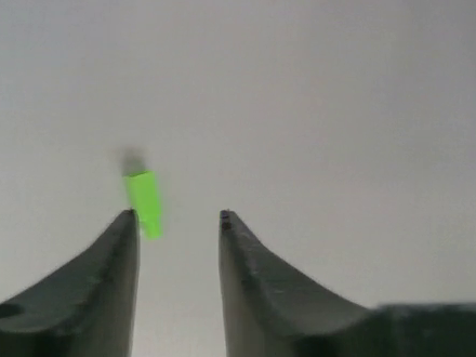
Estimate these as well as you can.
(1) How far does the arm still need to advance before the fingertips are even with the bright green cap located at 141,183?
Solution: 0.06 m
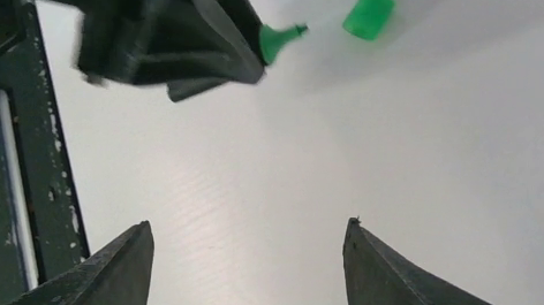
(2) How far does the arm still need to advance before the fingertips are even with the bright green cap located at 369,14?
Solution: 0.22 m
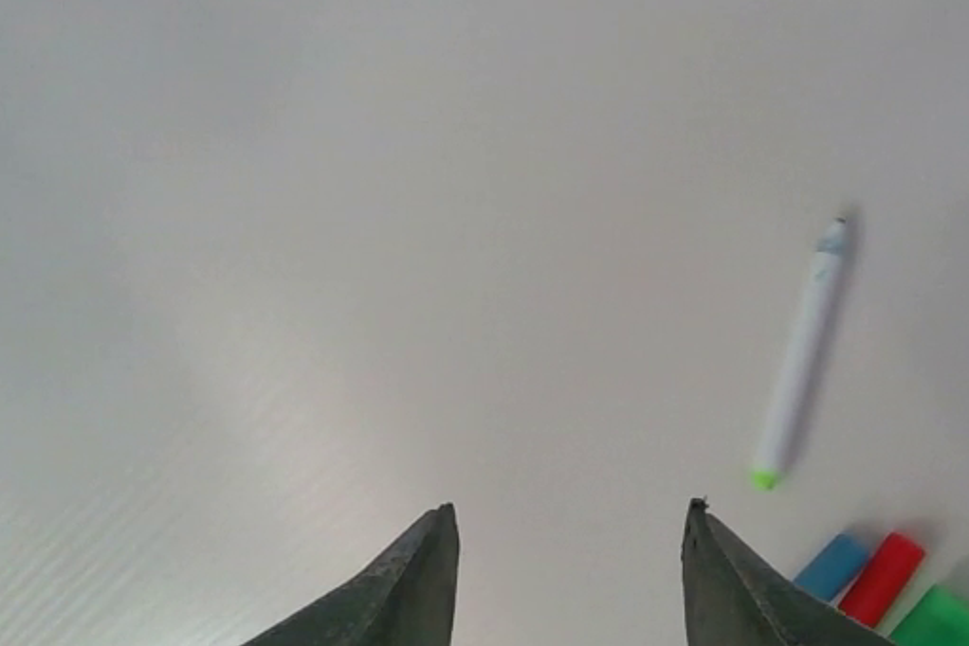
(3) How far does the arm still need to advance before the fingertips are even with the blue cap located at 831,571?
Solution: 0.04 m
